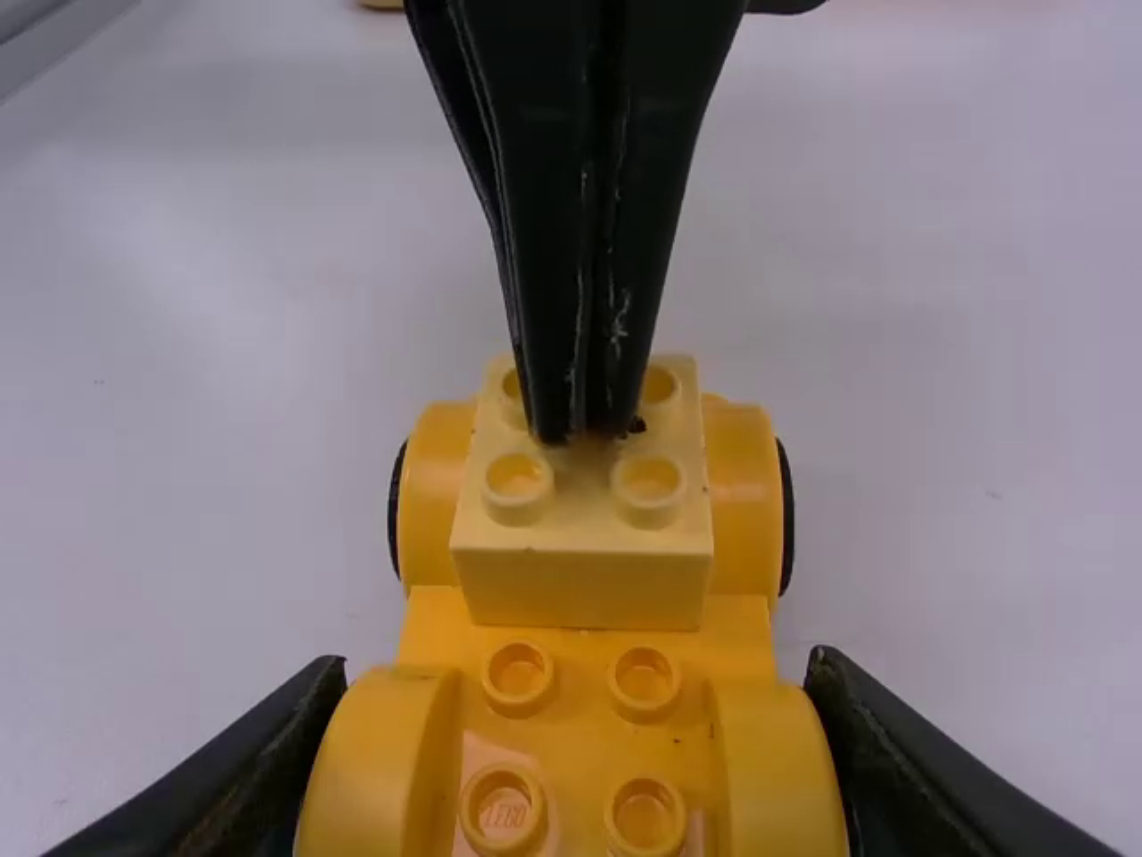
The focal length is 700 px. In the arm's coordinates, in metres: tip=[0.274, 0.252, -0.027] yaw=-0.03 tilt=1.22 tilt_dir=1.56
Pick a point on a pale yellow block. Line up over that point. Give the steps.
Pale yellow block: pixel (580, 586)
Where the gripper would land: (578, 693)
Error right in the image ≈ 0.001 m
Error up in the image ≈ 0.007 m
Image right, in the arm's axes = (cos(yaw), sin(yaw)) = (cos(-0.03), sin(-0.03)) = (1.000, -0.030)
Image up, in the arm's axes = (-sin(yaw), cos(yaw)) = (0.030, 1.000)
Move = error right * image right + error up * image up = 0.001 * (1.000, -0.030) + 0.007 * (0.030, 1.000) = (0.001, 0.007) m
Goal = tip + move = (0.274, 0.252) + (0.001, 0.007) = (0.275, 0.259) m
Distance to move = sqrt(0.001^2 + 0.007^2) = 0.007 m
Lined up before the move (within 0.02 m)? 0.007 < 0.02, so yes
